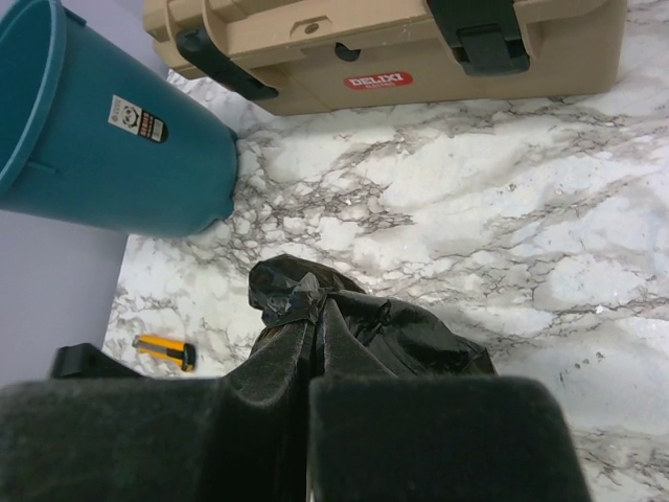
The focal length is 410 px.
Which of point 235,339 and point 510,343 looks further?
point 235,339

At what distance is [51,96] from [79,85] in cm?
3.5

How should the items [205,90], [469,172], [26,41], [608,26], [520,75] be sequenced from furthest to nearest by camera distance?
1. [205,90]
2. [26,41]
3. [469,172]
4. [520,75]
5. [608,26]

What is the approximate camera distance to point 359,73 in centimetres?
41.2

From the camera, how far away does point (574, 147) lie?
372 mm

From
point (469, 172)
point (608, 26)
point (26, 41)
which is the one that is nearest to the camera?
point (608, 26)

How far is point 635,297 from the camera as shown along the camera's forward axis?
1.072 feet

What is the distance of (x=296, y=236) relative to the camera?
528 millimetres

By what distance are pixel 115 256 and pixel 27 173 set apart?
411 mm

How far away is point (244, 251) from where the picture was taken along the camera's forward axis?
0.575m

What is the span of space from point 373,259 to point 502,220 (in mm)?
142

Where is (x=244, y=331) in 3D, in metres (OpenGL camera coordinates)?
(-0.125, -0.102, -0.546)

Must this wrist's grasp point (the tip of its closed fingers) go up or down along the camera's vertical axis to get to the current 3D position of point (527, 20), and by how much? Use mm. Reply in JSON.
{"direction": "up", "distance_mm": 167}

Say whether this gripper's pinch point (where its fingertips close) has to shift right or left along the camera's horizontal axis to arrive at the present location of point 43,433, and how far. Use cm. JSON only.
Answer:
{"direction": "left", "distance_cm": 1.7}

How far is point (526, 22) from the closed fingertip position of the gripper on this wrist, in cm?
23.6

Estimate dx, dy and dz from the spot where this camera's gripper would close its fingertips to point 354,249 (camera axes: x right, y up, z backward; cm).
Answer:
(2.6, 2.5, -32.9)

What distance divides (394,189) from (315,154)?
5.24 inches

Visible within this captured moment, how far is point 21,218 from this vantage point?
642 mm

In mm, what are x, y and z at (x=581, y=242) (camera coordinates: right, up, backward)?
(213, 10, -355)

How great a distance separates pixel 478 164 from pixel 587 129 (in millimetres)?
100

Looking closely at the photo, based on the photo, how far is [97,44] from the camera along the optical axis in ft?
1.362

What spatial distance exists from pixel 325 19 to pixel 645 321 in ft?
1.138

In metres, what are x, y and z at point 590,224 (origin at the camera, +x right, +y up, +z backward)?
(0.220, 0.026, -0.354)

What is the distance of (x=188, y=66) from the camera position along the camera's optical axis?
42.2 centimetres

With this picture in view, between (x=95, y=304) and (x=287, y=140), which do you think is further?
(x=95, y=304)

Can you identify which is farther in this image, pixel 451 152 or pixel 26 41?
pixel 26 41

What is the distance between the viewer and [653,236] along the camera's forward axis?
32.8cm
